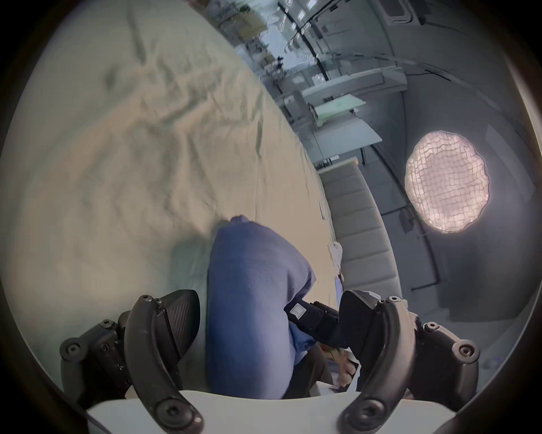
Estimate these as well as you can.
Which has the larger depth value, the point at (180, 105) or the point at (333, 90)? The point at (333, 90)
Is the point at (166, 254) nearer the camera than the point at (347, 220), or is it the reverse? The point at (166, 254)
The point at (325, 196) is how far from the camera? Around 114.2 centimeters
The point at (150, 261) from the point at (333, 90), distance? Around 665.5 centimeters
checking depth order, the point at (243, 197) or the point at (150, 261) nearer the camera? The point at (150, 261)
